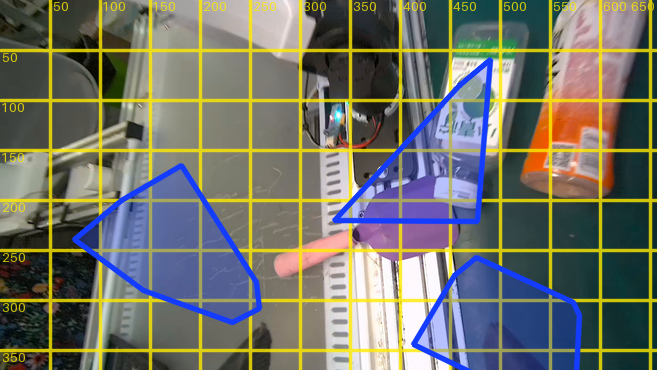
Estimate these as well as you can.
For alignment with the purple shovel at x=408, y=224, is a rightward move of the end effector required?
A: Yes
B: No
A
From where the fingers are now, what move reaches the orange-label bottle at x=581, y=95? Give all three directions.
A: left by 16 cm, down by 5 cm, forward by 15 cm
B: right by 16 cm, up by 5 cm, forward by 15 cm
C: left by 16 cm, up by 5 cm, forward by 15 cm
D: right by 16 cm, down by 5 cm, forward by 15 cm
B
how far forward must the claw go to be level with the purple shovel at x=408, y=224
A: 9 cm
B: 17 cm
B
